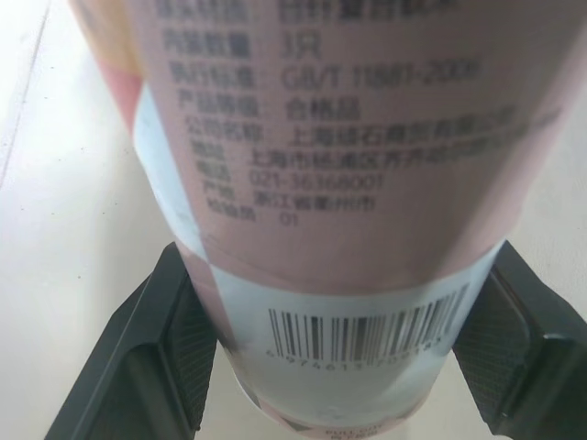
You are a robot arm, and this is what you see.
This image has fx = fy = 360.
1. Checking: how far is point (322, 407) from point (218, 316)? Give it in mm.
I'd say 25 mm.
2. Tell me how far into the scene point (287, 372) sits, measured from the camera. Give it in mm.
Its depth is about 61 mm.
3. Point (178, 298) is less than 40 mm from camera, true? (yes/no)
No
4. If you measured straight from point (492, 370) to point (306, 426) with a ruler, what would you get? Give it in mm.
Approximately 37 mm.
